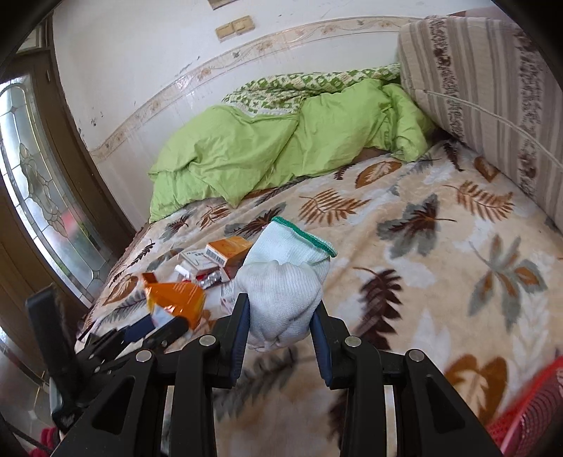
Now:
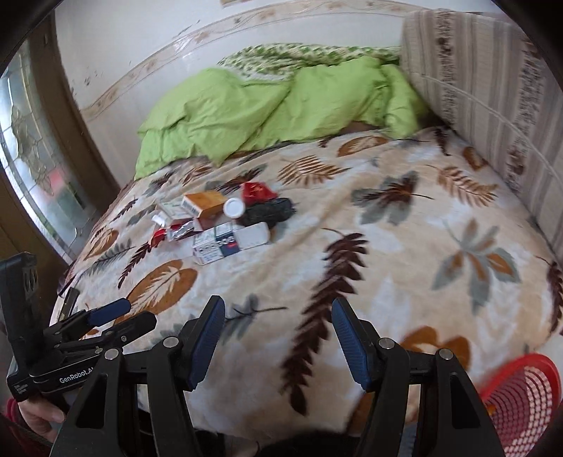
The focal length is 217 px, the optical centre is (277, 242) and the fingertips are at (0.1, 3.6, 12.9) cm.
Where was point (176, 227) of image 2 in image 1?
[202, 277]
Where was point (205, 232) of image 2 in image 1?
[233, 281]
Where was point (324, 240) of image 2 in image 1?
[357, 280]
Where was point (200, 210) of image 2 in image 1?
[225, 259]
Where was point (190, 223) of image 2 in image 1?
[216, 273]
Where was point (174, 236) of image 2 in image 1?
[200, 287]
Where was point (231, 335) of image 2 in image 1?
[272, 387]
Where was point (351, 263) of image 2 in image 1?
[388, 302]
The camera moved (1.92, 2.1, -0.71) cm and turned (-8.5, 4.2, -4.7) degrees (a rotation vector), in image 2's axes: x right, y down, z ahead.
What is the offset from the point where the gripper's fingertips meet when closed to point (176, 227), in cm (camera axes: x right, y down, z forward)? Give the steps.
In image 1: (202, 277)
Lens distortion: too large to triangulate
Depth ≈ 31.9 cm
Right of the camera ≈ -16.1 cm
Down from the camera ≈ -2.5 cm
Offset = (right, down, depth) - fingertips = (-16.1, -2.5, 31.9) - (0.1, 3.6, 12.9) = (-16.2, -6.1, 19.0) cm
If I closed now, would that point be between the fingertips? no
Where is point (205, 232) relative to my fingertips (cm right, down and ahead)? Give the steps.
In image 1: (233, 281)
Lens distortion: too large to triangulate
Depth ≈ 32.9 cm
Right of the camera ≈ -11.4 cm
Down from the camera ≈ -1.6 cm
Offset = (right, down, depth) - fingertips = (-11.4, -1.6, 32.9) - (0.1, 3.6, 12.9) = (-11.5, -5.2, 20.0) cm
If I closed now, would that point be between the fingertips? no
